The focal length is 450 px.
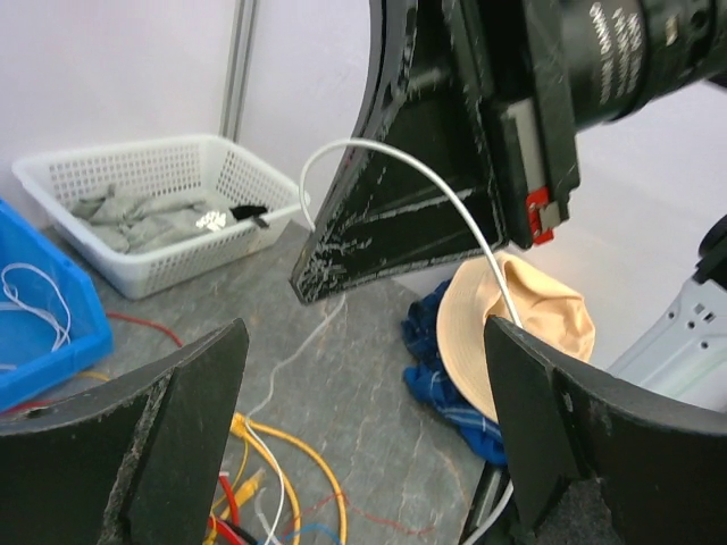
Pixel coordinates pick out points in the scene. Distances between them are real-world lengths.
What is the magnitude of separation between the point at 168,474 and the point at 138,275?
518 millimetres

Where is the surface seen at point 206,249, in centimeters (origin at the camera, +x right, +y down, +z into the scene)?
(-22.6, -3.4, 61.1)

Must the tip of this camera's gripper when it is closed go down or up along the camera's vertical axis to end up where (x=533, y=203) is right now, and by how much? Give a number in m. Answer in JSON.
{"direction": "up", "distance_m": 0.042}

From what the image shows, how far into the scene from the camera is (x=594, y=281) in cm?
70.4

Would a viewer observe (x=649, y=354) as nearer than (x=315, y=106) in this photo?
Yes

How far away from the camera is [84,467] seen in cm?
6.5

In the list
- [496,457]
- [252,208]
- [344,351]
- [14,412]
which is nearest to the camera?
[14,412]

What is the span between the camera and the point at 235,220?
2.213ft

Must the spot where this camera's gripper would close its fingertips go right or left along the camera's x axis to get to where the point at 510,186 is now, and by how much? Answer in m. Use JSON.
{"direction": "right", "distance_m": 0.047}

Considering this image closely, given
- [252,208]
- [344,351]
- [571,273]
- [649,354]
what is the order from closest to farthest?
[649,354], [344,351], [571,273], [252,208]

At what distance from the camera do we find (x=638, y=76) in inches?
5.64

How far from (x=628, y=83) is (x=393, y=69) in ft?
0.253

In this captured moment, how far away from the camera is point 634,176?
623 millimetres

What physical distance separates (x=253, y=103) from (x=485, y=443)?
728 mm

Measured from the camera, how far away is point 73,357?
1.487ft

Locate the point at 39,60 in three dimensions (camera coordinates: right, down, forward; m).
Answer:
(-0.419, -0.270, 0.558)

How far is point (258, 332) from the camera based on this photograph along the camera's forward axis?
624 millimetres

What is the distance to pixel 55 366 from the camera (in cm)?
44.0

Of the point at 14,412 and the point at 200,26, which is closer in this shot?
the point at 14,412

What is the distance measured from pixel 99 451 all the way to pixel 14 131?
69.3cm

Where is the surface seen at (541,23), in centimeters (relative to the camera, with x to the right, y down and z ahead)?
(4.6, -6.8, 11.9)

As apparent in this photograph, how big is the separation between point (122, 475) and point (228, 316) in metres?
0.578

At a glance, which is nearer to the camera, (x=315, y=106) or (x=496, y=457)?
(x=496, y=457)

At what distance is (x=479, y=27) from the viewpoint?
0.125 meters

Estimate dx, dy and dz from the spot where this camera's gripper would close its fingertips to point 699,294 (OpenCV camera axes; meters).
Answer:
(0.274, -0.001, 0.214)

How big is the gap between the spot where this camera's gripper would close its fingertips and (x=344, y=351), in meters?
0.508

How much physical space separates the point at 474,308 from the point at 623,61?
19.73 inches
